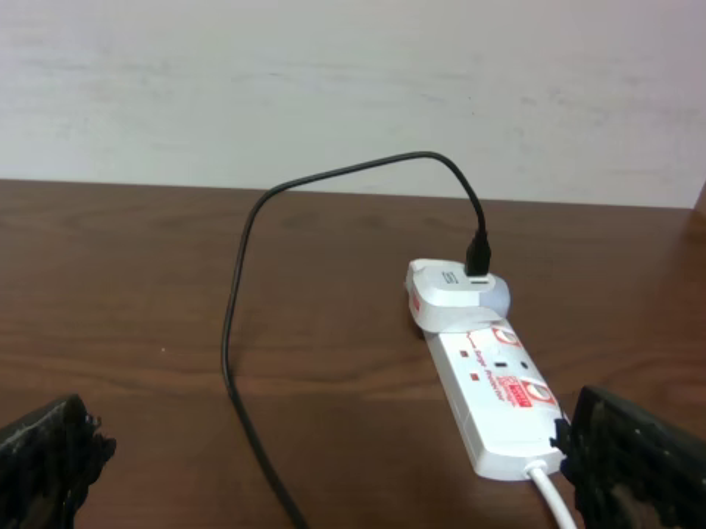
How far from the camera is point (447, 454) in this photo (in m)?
0.282

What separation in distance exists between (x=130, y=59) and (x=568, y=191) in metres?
0.566

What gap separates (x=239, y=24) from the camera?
0.508 meters

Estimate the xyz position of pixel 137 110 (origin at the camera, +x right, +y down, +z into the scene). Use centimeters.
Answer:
(-25.3, -18.1, 54.1)

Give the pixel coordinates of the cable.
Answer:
[234, 294]

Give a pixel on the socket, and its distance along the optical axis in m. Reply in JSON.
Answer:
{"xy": [489, 384], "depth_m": 0.307}

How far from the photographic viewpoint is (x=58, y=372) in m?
0.308

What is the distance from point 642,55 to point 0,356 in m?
0.703

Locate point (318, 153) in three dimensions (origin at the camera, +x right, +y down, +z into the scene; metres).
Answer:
(-0.044, -0.138, 0.590)

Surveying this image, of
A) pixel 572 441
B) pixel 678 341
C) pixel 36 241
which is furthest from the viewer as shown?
pixel 36 241

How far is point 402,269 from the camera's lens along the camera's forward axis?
459mm

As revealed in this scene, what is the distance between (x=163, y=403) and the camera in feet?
0.966

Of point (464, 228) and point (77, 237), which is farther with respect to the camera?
point (464, 228)

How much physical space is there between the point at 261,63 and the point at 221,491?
0.450m

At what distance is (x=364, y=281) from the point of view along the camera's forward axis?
43.6 centimetres

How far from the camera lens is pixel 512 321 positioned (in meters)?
0.416

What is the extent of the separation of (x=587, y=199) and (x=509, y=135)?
0.491ft

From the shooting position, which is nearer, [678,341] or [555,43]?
[678,341]

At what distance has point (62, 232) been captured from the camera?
1.555ft
